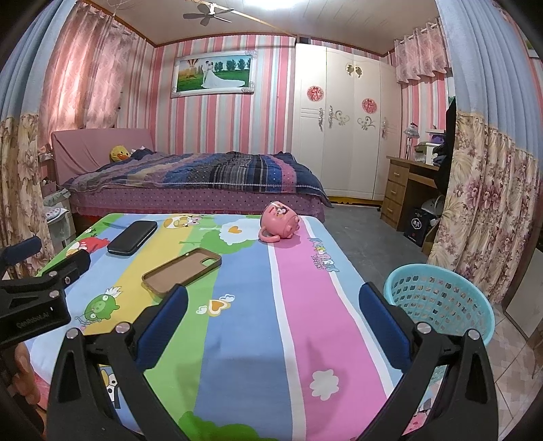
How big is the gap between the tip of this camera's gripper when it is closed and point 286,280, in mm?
229

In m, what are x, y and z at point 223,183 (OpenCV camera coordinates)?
(-0.287, -0.231, 1.197)

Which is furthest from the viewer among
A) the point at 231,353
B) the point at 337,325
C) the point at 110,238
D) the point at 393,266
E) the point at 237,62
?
the point at 237,62

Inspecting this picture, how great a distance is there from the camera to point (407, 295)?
0.372 m

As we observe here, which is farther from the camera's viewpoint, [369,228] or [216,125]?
[216,125]

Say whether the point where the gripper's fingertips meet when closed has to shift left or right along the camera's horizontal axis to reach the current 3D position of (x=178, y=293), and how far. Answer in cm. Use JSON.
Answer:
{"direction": "left", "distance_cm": 5.1}

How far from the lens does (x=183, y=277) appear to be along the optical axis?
13.03 inches

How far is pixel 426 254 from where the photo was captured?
1413mm

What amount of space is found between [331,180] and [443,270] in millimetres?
2399

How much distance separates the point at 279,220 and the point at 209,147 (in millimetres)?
2913

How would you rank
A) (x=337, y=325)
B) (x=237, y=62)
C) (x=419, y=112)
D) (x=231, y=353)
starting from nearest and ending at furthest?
(x=231, y=353) → (x=337, y=325) → (x=419, y=112) → (x=237, y=62)

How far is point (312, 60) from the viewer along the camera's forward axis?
2.031 metres

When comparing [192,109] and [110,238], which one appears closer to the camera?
[110,238]

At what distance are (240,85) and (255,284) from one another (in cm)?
316.2

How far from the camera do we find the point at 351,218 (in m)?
2.171

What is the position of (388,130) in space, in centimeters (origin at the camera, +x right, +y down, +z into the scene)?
(160.3, -127.2, 235.3)

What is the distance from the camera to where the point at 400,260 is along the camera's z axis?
1.354 meters

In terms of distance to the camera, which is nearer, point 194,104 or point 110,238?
point 110,238

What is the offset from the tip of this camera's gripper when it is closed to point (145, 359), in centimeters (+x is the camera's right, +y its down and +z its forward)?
(-5.0, 1.6, -7.3)

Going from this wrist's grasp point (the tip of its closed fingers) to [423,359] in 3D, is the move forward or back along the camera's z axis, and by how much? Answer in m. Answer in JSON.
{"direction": "back", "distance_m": 0.085}

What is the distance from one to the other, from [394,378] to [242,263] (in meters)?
0.321

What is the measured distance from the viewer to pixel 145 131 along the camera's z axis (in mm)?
2638

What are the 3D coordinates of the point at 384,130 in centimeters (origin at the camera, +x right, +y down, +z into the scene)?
(152.6, -125.8, 235.4)

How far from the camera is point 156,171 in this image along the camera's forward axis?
4.090 ft

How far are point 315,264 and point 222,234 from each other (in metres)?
0.235

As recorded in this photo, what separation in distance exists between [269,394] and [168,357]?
0.123 metres

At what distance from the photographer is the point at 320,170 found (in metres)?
2.553
